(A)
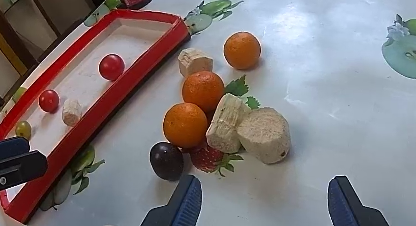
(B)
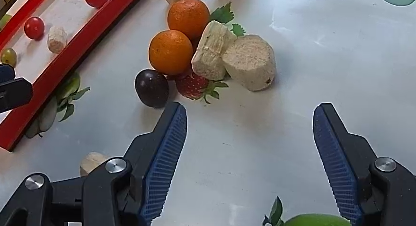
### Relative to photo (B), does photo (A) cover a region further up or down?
up

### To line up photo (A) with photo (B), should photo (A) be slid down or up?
up

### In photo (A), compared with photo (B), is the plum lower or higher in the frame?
lower

